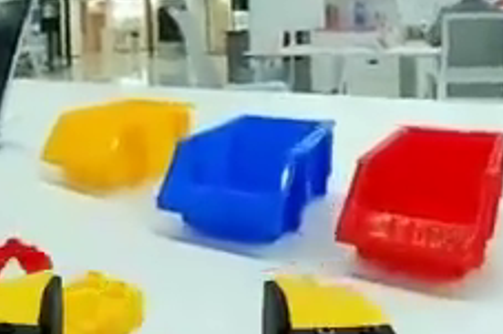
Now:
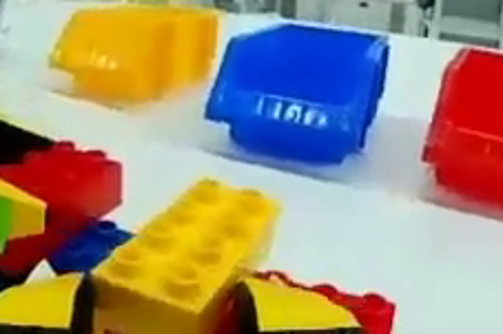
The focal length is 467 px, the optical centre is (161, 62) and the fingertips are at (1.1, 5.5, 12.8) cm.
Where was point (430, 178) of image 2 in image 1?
[352, 254]
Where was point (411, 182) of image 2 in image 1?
[337, 259]
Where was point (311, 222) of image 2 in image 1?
[229, 302]
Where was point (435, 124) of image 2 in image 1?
[346, 208]
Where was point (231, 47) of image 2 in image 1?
[181, 145]
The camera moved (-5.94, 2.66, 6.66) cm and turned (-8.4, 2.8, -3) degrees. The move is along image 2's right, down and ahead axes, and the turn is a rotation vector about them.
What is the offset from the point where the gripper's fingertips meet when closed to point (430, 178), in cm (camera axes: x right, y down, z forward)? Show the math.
In image 1: (352, 254)
Lens distortion: too large to triangulate
Estimated depth ≈ 28.5 cm
Right of the camera ≈ 19.1 cm
Down from the camera ≈ 8.3 cm
Offset = (right, down, depth) - fingertips = (19.1, 8.3, 28.5) - (1.1, 5.5, 12.8) = (18.0, 2.8, 15.7) cm
Between the fingers? no
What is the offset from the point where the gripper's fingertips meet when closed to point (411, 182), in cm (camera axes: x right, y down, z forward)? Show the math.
In image 1: (337, 259)
Lens distortion: too large to triangulate
Estimated depth ≈ 28.1 cm
Right of the camera ≈ 17.1 cm
Down from the camera ≈ 8.3 cm
Offset = (right, down, depth) - fingertips = (17.1, 8.3, 28.1) - (1.1, 5.5, 12.8) = (16.0, 2.8, 15.3) cm
Between the fingers? no
